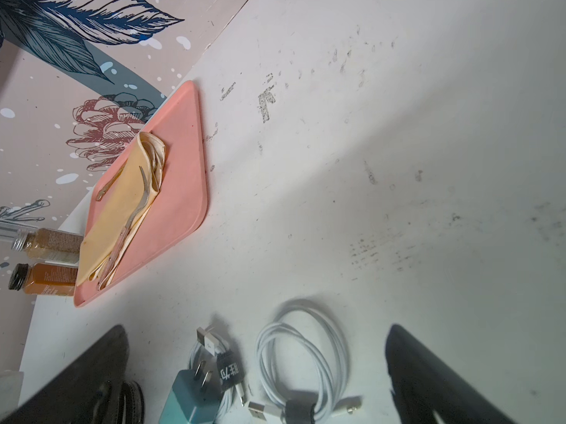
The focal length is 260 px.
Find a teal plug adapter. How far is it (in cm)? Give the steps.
Pixel: (193, 400)
Edge pixels: (171, 388), (219, 405)
Apparent size = sqrt((219 - 171)^2 + (405 - 388)^2) = 51 px
True size: about 4.5 cm
Depth = focal length * true size / apparent size = 260 * 4.5 / 51 = 22.9 cm
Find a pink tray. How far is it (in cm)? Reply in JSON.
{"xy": [175, 215], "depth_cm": 36.3}
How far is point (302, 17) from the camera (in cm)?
31.8
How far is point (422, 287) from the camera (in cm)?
16.1
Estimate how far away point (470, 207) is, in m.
0.16
